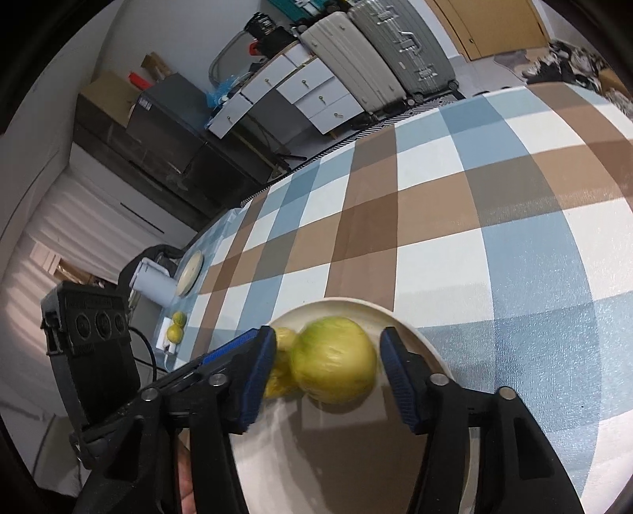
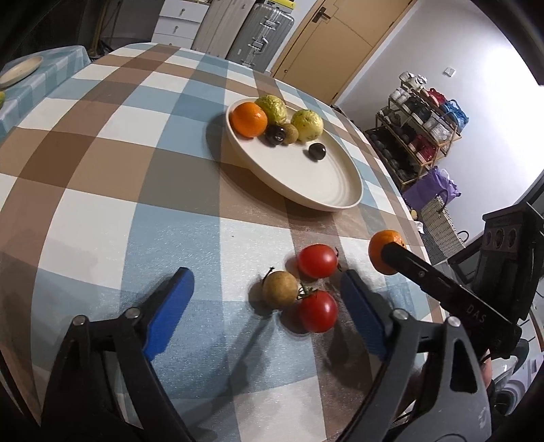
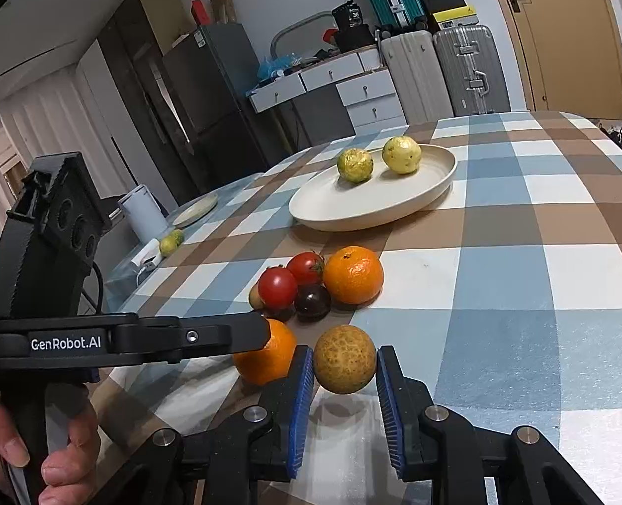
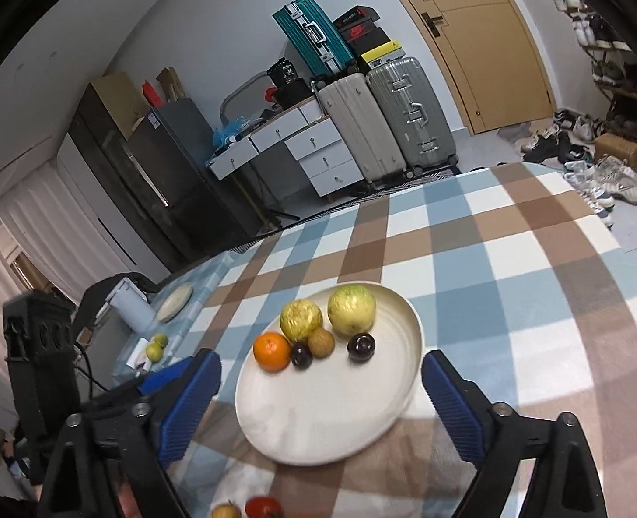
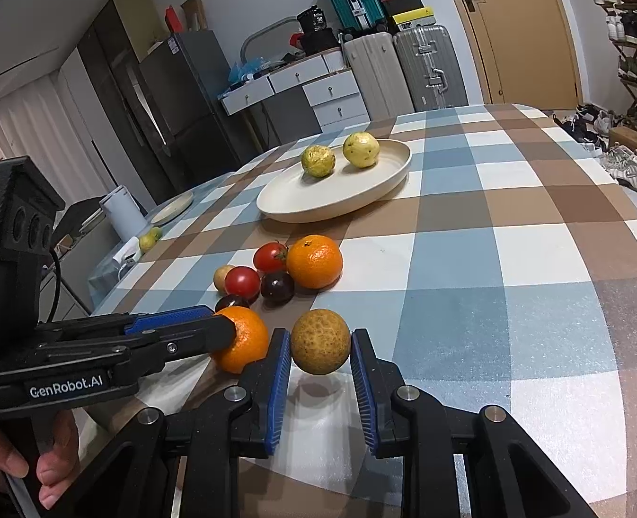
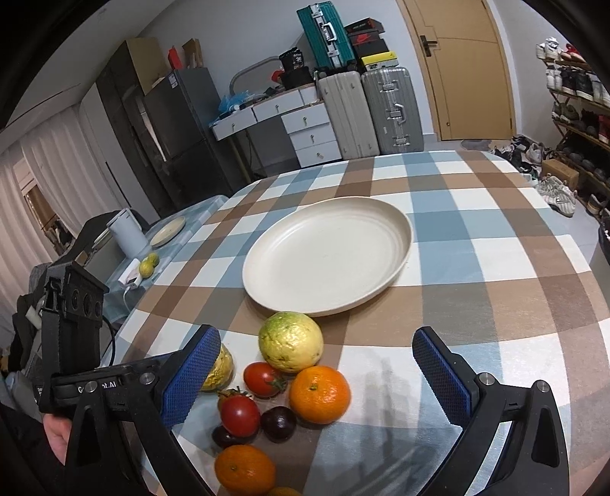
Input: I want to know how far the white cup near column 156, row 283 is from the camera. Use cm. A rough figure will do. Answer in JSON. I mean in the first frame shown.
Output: {"estimate_cm": 92}
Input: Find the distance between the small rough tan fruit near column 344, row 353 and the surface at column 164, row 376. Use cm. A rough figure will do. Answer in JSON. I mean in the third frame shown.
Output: {"estimate_cm": 21}
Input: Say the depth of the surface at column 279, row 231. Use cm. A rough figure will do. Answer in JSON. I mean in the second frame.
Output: {"estimate_cm": 19}
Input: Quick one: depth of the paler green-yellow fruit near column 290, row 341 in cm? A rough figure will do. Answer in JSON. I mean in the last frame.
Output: {"estimate_cm": 16}
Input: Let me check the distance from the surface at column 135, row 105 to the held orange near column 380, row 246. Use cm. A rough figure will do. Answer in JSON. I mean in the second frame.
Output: {"estimate_cm": 30}
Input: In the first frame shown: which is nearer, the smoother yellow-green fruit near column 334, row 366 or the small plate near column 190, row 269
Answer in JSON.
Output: {"estimate": "smoother yellow-green fruit"}
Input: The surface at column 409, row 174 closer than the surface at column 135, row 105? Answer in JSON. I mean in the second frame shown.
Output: {"estimate": false}
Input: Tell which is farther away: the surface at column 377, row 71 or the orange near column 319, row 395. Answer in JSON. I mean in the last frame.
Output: {"estimate": "surface at column 377, row 71"}
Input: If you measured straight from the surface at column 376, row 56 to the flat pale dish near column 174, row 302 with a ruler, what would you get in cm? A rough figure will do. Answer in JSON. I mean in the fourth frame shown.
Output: {"estimate_cm": 179}
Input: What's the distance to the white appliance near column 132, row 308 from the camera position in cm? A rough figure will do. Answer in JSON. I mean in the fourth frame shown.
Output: {"estimate_cm": 97}
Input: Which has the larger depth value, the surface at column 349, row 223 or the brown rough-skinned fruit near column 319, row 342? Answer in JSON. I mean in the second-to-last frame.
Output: {"estimate": "surface at column 349, row 223"}
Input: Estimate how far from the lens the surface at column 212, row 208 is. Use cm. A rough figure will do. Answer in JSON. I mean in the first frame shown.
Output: {"estimate_cm": 248}
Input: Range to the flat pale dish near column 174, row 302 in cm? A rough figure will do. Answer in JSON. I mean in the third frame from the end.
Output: {"estimate_cm": 94}
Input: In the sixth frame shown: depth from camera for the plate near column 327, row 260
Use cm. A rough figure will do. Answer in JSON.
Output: {"estimate_cm": 27}
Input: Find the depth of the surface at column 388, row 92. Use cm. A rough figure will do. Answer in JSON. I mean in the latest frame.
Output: {"estimate_cm": 131}
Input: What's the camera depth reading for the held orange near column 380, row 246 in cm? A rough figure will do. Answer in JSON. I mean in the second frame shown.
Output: {"estimate_cm": 17}
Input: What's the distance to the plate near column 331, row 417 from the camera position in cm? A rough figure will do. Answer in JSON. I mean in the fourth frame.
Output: {"estimate_cm": 20}
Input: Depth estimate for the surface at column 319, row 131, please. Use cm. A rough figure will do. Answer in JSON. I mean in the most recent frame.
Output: {"estimate_cm": 165}
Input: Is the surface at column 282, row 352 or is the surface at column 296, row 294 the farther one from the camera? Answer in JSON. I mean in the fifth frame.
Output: {"estimate": "surface at column 296, row 294"}
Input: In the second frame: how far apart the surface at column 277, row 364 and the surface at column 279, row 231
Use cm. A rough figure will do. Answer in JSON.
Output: {"estimate_cm": 11}
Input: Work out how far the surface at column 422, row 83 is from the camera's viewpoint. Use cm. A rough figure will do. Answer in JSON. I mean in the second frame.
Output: {"estimate_cm": 120}
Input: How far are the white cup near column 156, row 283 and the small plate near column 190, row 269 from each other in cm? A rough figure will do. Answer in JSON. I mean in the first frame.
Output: {"estimate_cm": 26}
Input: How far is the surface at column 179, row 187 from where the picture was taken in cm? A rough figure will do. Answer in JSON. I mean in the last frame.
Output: {"estimate_cm": 229}
